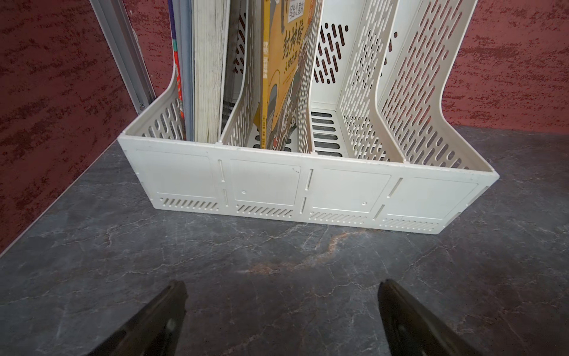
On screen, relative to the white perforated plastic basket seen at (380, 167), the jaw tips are lower.
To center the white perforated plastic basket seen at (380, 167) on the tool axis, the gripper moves 83 mm right and 18 mm up.
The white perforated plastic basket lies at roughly 168 mm from the camera.
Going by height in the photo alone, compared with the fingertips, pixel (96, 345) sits lower.
